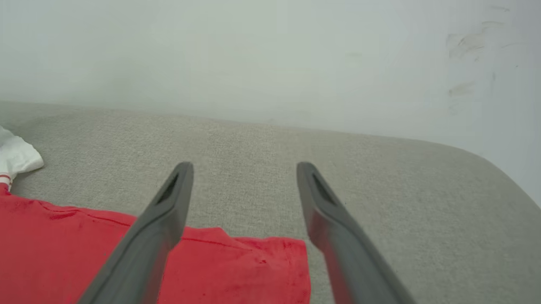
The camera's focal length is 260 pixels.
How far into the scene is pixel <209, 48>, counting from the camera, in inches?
It's roughly 19.6 inches from the lens.
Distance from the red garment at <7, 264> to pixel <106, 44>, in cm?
About 47.3 centimetres apart.
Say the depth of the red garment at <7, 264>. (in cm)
Estimated at 17.3 centimetres.
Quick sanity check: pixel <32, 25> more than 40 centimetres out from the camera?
yes
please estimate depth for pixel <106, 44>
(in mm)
About 501 millimetres.
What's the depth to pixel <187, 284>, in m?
That's 0.183 metres.
